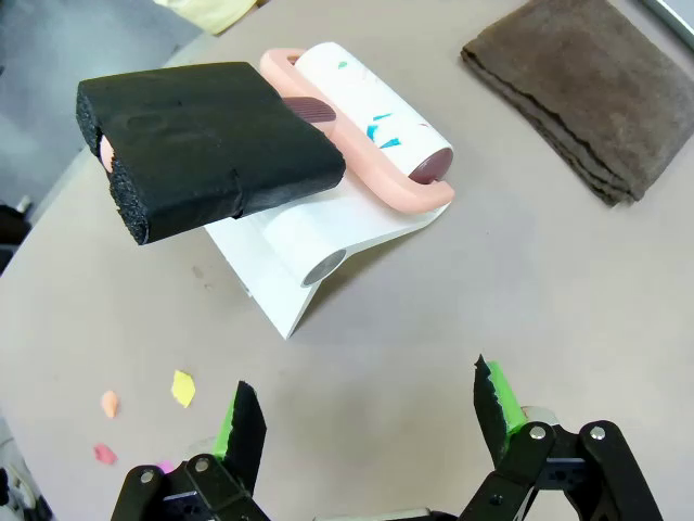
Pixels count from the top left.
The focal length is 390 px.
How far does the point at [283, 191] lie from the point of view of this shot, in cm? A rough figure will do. Roughly 14 cm
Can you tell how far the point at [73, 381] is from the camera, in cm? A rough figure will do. Roughly 27 cm
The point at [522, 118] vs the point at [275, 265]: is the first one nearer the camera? No
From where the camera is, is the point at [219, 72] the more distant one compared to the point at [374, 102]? No
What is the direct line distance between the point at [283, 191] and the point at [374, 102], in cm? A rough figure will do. Roughly 9 cm
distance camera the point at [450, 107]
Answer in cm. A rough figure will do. Roughly 25 cm
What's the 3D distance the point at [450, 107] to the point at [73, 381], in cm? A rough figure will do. Roughly 37 cm
